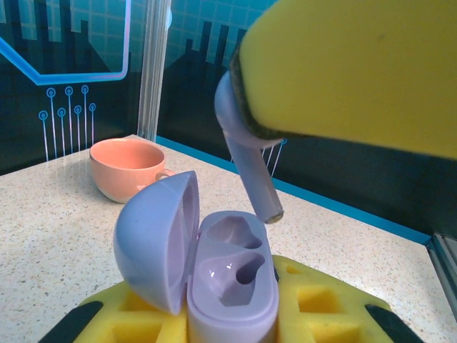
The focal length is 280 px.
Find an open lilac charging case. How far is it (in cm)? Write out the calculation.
Position in the image: (230, 285)
Edge pixels: (133, 198), (275, 325)
Size in pixels = sqrt((275 - 133)^2 + (325 - 198)^2) = 191 px
True size: about 4.2 cm
Depth = focal length * true size / size in pixels = 280 * 4.2 / 191 = 6.2 cm
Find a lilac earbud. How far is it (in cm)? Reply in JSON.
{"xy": [247, 153], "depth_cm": 5.3}
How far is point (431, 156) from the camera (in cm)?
54.0
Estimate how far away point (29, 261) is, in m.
0.320
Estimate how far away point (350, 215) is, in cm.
60.0
